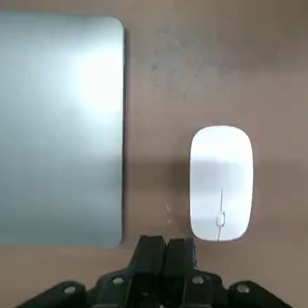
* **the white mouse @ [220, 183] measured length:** 4.4 inches
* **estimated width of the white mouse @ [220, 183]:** 2.4 inches
